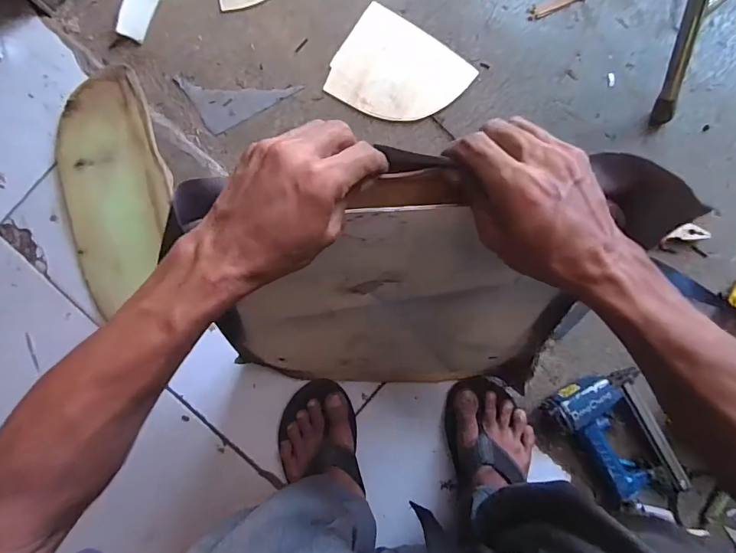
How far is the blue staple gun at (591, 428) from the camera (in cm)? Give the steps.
Edge pixels: (580, 378), (675, 492)
Actual size ≈ 21.0 cm
Apparent size = √((675 - 580)² + (492 - 378)²) = 148 px
Focal length ≈ 430 px
Distance from the camera = focal length · actual size / apparent size = 430 · 21.0 / 148 = 61.0 cm
